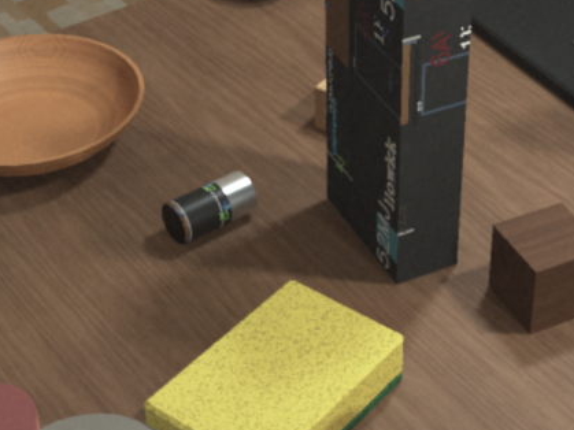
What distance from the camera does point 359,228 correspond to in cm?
83.0

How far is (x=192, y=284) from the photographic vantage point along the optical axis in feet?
2.654

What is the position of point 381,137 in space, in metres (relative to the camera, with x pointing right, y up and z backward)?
(0.050, 0.041, -0.763)

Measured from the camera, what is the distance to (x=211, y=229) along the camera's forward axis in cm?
83.4

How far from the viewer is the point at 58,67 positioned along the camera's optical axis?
0.959 metres

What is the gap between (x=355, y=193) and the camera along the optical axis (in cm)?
82.1

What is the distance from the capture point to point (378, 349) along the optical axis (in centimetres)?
71.9

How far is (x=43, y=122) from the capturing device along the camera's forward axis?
92.9 centimetres

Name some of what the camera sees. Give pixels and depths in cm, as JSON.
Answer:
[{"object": "battery", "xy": [208, 207], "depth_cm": 82.7}, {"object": "cube", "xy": [545, 267], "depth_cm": 74.4}]

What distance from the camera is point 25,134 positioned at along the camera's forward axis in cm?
91.9
